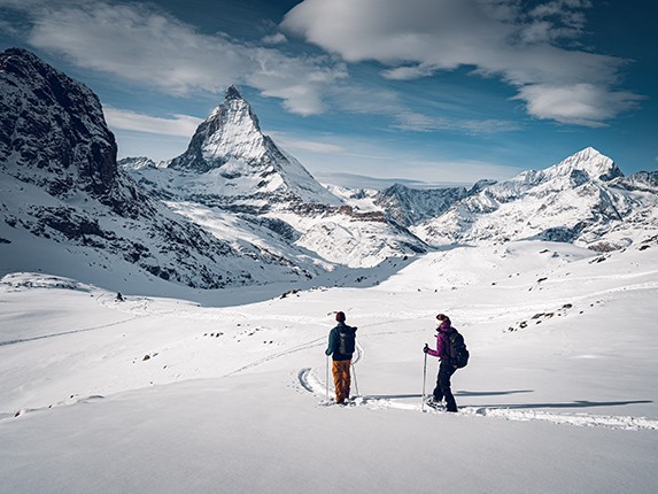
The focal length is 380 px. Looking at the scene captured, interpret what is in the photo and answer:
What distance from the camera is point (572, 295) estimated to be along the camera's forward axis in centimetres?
2831

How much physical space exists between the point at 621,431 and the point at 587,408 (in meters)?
1.73

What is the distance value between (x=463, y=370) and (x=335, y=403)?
20.9 ft

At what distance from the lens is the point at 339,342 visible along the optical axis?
10.3 m

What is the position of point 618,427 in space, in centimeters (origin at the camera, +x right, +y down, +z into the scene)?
(541, 338, 688)

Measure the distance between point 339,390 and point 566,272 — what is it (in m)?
36.0

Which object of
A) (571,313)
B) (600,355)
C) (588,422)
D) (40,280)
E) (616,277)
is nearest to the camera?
(588,422)

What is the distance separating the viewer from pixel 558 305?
85.8 feet

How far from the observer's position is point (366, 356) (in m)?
18.9

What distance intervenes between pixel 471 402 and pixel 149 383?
694 inches

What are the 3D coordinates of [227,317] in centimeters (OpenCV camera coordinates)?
(-942, 660, 3542)

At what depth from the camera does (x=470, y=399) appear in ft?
32.8

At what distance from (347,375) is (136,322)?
105 feet

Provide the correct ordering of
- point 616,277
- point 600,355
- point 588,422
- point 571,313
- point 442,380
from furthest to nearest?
point 616,277
point 571,313
point 600,355
point 442,380
point 588,422

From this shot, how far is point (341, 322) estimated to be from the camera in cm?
1067

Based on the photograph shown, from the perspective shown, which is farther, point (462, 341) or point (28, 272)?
point (28, 272)

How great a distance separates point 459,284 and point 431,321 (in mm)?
41061

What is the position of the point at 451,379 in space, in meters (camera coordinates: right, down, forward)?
(4.18, 4.50, 12.64)

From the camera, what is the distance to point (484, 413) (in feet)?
28.0

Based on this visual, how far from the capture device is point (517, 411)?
27.4 feet

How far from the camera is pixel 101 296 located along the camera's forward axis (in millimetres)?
55435

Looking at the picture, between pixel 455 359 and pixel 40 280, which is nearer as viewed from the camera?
pixel 455 359

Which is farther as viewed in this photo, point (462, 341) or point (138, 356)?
point (138, 356)
